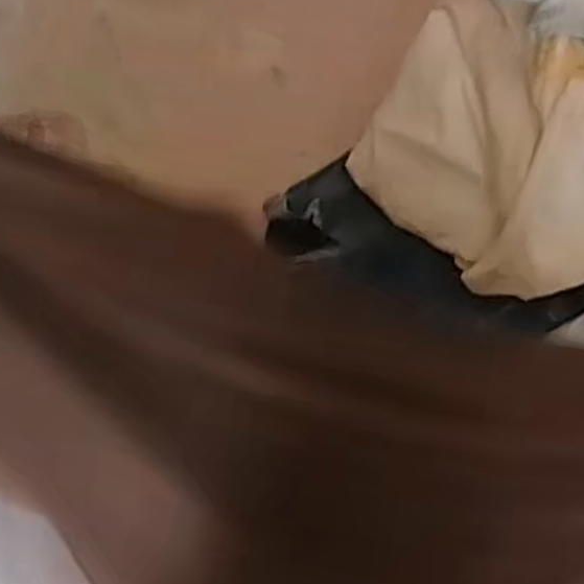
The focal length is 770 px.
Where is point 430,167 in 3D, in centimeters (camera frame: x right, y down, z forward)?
(12.6, -11.2, 74.8)

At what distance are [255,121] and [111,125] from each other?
0.581 feet

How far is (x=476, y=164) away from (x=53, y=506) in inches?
18.52

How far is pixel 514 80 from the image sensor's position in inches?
27.52

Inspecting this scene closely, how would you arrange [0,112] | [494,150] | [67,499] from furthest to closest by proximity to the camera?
1. [0,112]
2. [494,150]
3. [67,499]

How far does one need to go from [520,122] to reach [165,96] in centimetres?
47.5

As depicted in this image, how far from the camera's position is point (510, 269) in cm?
68.2

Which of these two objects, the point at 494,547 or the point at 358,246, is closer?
the point at 494,547

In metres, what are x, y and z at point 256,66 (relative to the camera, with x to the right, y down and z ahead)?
(-0.049, -0.281, 1.011)

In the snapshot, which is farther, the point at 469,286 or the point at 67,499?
the point at 469,286

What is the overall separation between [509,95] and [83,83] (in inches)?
21.38

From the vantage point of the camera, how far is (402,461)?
69.1 cm

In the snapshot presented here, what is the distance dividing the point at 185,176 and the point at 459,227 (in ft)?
1.198

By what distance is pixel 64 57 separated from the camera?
1.009 m

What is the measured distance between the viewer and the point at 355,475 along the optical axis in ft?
2.277

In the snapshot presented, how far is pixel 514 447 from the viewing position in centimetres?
66.5

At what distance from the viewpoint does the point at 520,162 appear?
2.219 ft

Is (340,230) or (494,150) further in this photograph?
(340,230)

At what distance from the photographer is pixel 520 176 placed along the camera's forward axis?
67.6 cm

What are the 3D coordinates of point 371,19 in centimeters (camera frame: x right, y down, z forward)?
(9.7, -34.4, 104.7)

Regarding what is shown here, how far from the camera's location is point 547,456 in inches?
25.63

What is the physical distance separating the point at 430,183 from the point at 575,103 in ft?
0.444

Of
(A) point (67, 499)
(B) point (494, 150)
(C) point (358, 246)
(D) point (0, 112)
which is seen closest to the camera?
(A) point (67, 499)
